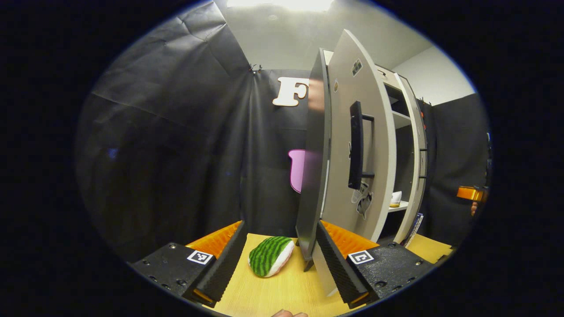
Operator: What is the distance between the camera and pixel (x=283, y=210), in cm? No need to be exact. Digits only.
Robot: 80
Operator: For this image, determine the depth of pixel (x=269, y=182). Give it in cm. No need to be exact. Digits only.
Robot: 82
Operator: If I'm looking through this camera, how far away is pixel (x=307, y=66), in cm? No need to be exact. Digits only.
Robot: 96
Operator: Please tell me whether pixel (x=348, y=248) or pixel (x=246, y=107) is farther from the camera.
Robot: pixel (x=246, y=107)
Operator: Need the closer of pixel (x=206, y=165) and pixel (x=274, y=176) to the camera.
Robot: pixel (x=206, y=165)
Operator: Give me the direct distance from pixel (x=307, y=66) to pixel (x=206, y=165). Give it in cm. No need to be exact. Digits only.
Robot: 118
